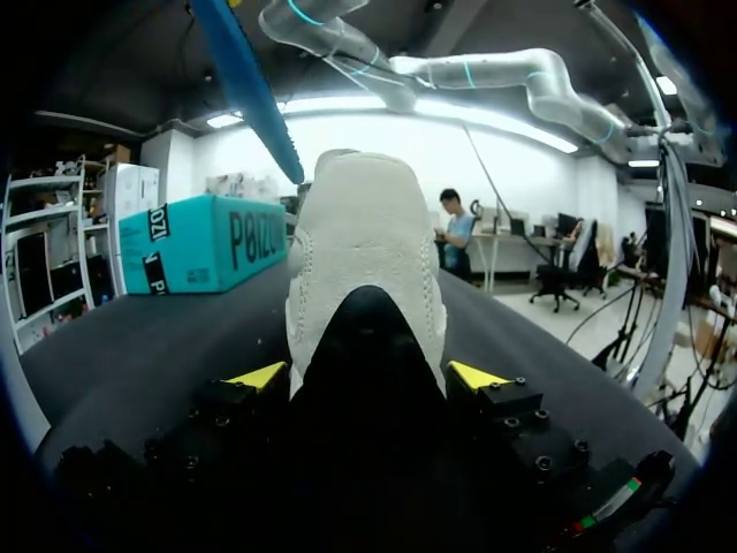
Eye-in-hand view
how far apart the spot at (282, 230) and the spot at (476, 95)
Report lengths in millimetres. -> Approximately 3441 millimetres
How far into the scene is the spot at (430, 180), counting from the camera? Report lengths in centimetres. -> Approximately 312.9 centimetres
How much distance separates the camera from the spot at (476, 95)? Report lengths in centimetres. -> Approximately 236.7 centimetres
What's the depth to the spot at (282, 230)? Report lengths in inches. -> Approximately 26.1 inches
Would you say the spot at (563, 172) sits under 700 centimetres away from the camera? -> Yes
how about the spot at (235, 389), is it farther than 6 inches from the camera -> No
